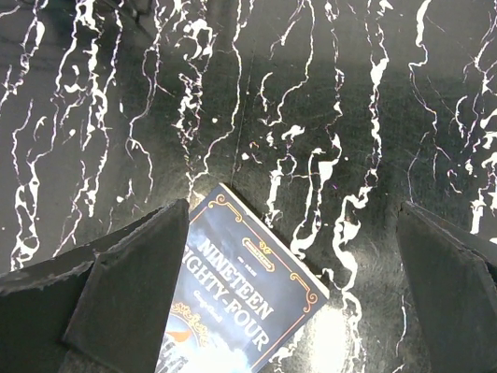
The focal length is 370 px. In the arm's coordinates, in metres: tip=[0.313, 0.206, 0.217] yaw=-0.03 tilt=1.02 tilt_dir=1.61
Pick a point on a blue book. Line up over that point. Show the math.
Blue book: pixel (245, 294)
Where the gripper would land: (318, 214)
Offset right in the image ≈ -0.066 m
Offset up in the image ≈ -0.070 m
Image right, in the arm's axes = (cos(yaw), sin(yaw)) = (cos(-0.03), sin(-0.03)) = (1.000, -0.030)
Image up, in the arm's axes = (-sin(yaw), cos(yaw)) = (0.030, 1.000)
Move = offset right × image right + offset up × image up = -0.066 × (1.000, -0.030) + (-0.070) × (0.030, 1.000) = (-0.068, -0.068) m
Target = tip + move = (0.313, 0.206) + (-0.068, -0.068) = (0.245, 0.138) m
Distance to move = √((-0.068)² + (-0.068)²) = 0.096 m
Already lined up (within 0.02 m)? 0.096 ≥ 0.02, so no
